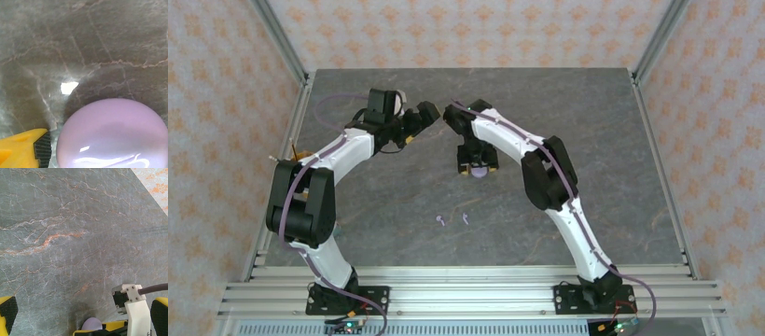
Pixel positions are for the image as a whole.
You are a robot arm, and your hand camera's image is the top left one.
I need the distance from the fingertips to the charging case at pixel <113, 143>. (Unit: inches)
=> 0.9 inches
